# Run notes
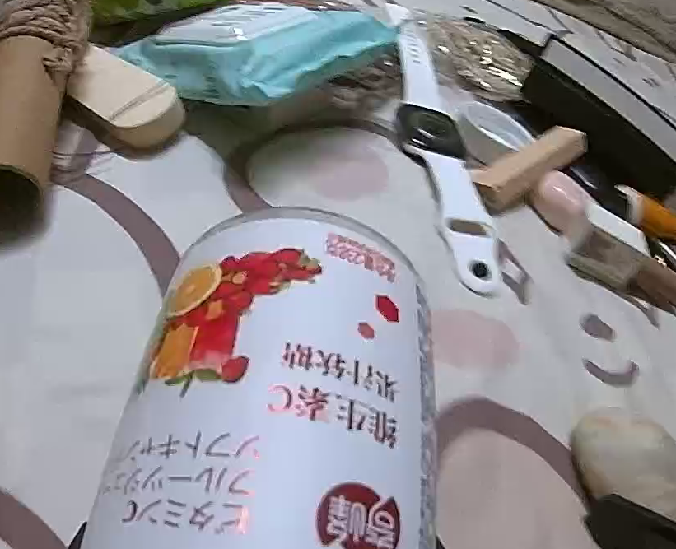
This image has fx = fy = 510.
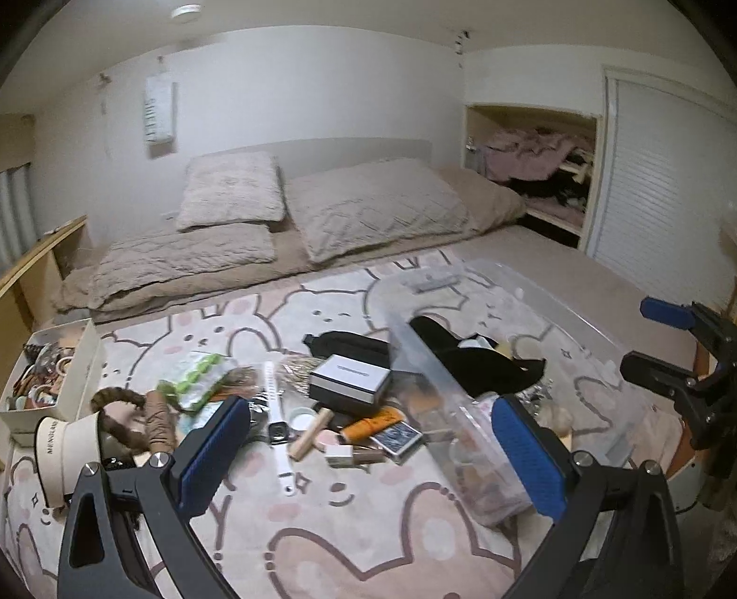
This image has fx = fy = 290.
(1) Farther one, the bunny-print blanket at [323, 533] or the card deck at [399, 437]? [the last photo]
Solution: the card deck
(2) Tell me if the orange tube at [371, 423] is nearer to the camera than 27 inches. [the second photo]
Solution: yes
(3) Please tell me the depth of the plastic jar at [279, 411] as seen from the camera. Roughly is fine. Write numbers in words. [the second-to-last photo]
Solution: three inches
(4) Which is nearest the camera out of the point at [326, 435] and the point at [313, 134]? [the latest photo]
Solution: the point at [326, 435]
